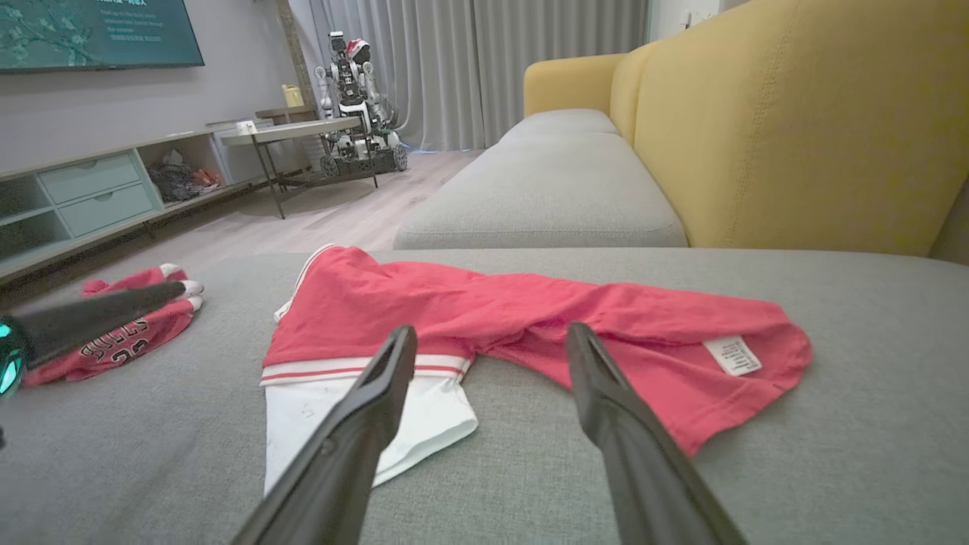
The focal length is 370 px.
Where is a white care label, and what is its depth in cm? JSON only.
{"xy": [728, 349], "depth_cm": 25.0}
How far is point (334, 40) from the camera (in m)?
2.532
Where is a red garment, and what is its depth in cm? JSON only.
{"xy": [500, 315], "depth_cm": 27.2}
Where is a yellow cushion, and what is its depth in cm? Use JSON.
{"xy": [802, 114], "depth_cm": 45.7}
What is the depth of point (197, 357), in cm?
33.7
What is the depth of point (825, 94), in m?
0.440
